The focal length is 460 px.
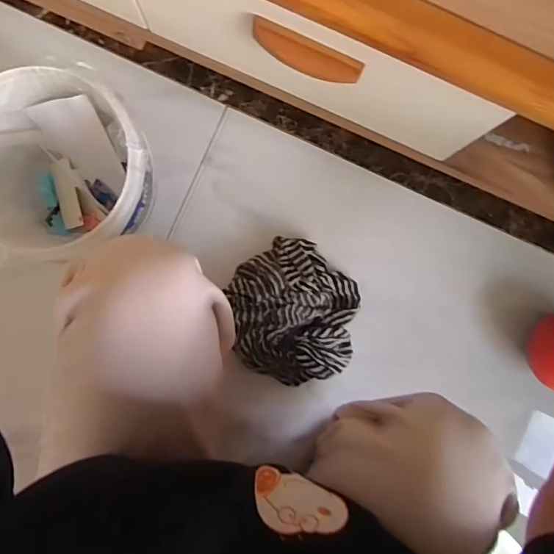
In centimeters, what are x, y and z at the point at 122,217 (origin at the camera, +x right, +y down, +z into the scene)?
(-17.4, -6.8, 51.6)

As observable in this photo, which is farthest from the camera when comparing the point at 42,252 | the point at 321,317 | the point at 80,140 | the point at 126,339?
the point at 321,317

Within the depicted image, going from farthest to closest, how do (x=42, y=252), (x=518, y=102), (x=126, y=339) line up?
1. (x=42, y=252)
2. (x=518, y=102)
3. (x=126, y=339)

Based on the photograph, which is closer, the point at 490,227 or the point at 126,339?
the point at 126,339

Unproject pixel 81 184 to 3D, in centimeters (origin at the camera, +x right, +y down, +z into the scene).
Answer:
(-27.6, -13.1, 64.9)

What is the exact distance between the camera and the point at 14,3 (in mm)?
693

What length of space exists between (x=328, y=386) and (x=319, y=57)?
439 mm

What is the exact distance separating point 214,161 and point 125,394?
0.435m

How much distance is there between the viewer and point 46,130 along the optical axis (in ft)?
1.959

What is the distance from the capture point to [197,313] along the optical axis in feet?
1.270

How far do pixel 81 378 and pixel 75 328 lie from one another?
0.040 metres

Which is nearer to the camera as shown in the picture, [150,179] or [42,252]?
[42,252]

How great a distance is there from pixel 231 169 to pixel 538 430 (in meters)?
0.578

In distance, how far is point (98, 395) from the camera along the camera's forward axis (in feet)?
1.193

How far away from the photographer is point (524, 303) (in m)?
0.734

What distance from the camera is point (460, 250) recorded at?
711mm

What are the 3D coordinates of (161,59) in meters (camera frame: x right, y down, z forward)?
(-0.179, -0.336, 0.708)

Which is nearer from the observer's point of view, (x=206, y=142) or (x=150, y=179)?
(x=150, y=179)

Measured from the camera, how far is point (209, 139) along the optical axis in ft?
2.314

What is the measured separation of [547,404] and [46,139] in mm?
800

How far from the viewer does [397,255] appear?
692 millimetres

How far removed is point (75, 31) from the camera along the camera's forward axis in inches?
27.58

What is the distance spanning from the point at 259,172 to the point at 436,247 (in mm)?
296
